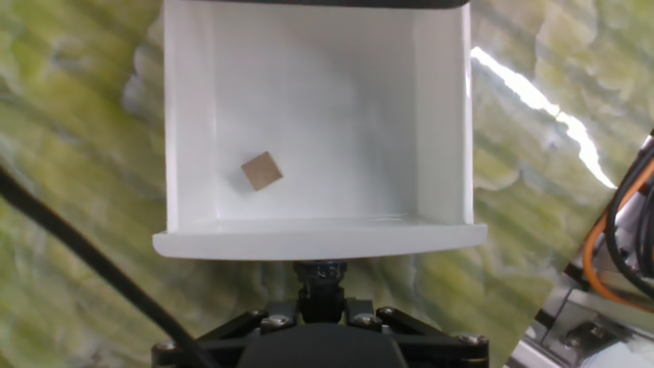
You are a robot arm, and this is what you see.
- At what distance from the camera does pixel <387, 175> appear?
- Approximately 0.323 m
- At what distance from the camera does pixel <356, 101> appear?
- Approximately 0.321 m
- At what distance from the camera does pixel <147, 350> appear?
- Approximately 0.306 m
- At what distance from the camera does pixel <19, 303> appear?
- Approximately 0.303 m
